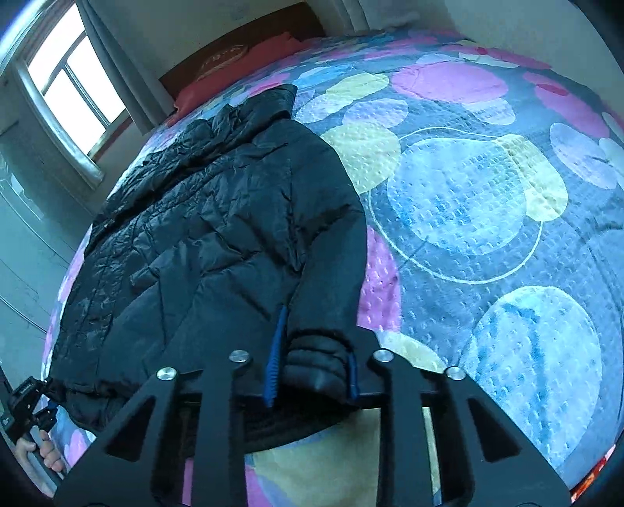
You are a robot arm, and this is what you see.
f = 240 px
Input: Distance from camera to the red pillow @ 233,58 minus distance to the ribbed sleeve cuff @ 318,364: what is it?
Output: 38.0 inches.
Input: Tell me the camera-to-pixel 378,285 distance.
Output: It's about 4.8 inches away.
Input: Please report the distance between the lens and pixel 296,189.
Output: Estimated at 6.4 inches.
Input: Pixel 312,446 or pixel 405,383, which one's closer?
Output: Pixel 405,383 is closer.
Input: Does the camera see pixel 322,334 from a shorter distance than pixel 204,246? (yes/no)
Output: yes
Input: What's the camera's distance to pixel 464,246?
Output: That's 4.4 inches.
